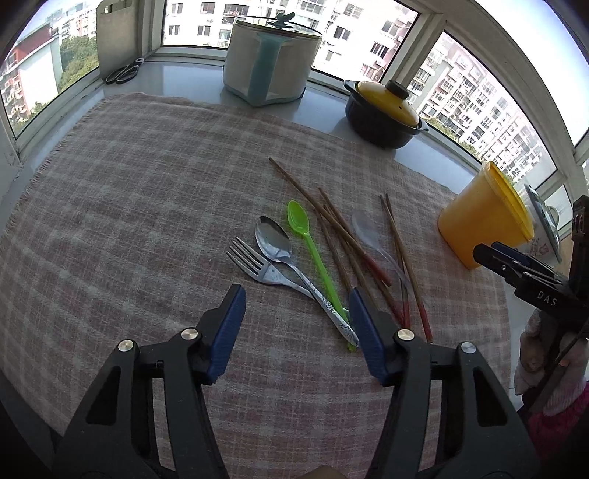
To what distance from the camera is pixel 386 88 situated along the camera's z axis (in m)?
0.343

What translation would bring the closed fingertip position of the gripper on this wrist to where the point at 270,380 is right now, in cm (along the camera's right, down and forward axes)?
(-2.2, 9.5, 3.8)

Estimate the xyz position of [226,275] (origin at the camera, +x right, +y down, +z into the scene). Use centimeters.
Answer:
(-6.5, 4.0, 20.6)

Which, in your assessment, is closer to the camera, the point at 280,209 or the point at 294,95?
the point at 280,209

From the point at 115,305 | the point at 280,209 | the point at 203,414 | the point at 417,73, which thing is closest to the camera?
the point at 203,414

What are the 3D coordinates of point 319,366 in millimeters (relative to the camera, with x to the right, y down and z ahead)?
(22, 125, 186)

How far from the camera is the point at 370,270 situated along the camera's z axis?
0.251 meters

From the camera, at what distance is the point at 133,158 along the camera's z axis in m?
0.233

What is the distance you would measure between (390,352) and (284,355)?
14.2 cm

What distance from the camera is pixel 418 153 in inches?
17.91

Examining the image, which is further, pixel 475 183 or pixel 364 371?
pixel 475 183

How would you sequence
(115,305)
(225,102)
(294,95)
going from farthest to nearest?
(294,95), (225,102), (115,305)

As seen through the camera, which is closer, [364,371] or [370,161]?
[364,371]

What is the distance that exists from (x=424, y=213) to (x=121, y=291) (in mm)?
434

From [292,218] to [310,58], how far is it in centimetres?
30.2

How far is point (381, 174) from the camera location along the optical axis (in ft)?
1.161

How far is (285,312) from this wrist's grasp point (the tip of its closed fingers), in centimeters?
8.5

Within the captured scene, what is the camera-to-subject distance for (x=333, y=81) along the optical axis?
1.572ft

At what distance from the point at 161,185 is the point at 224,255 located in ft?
0.388

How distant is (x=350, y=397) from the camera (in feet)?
0.577

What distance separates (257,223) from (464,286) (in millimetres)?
338

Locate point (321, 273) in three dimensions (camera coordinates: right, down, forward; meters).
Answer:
(0.026, 0.041, 0.228)

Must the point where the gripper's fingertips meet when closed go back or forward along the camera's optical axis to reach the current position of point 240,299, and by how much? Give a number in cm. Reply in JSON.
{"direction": "back", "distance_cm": 2.7}

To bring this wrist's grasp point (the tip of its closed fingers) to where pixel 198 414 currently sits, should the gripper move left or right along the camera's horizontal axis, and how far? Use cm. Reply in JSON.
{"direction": "left", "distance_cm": 2.5}

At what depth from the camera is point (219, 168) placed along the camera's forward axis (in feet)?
0.865

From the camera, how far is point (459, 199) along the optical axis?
29.8cm

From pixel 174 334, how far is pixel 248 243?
0.116m
